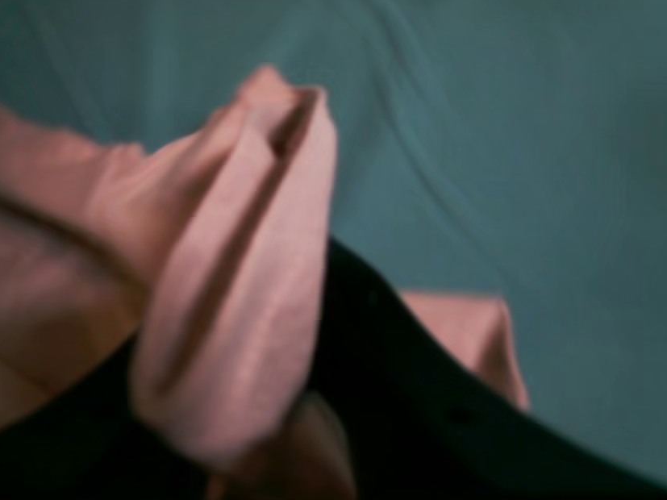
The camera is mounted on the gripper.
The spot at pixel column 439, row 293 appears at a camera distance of 16.7 cm.
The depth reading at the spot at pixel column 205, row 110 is 20.5 cm.
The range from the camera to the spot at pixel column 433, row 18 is 18.5 cm.
